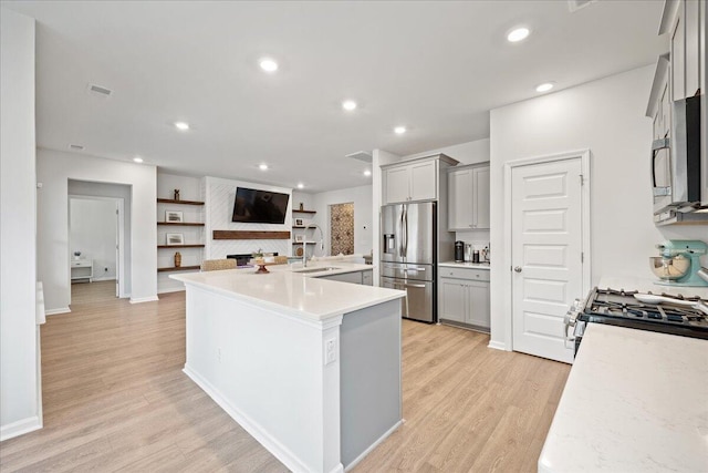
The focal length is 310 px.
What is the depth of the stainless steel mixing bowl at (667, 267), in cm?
225.4
